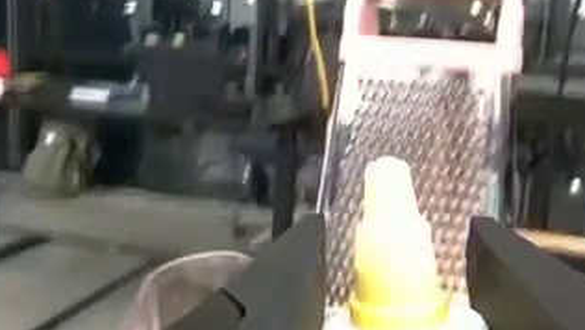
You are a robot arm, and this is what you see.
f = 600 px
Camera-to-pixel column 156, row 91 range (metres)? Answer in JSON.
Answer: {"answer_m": 2.0}
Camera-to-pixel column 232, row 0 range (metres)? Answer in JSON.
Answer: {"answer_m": 3.4}
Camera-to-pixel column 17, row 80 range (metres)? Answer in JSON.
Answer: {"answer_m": 2.3}
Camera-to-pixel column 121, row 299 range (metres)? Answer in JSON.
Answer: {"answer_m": 2.4}
